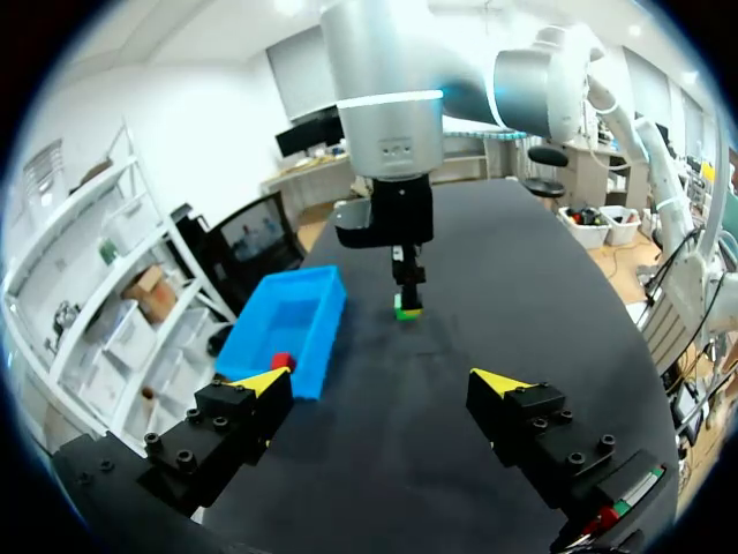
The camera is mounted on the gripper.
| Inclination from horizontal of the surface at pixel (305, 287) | 87 deg |
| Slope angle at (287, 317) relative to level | 2 deg |
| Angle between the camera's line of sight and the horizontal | 36 deg |
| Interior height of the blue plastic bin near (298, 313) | 6.8 centimetres |
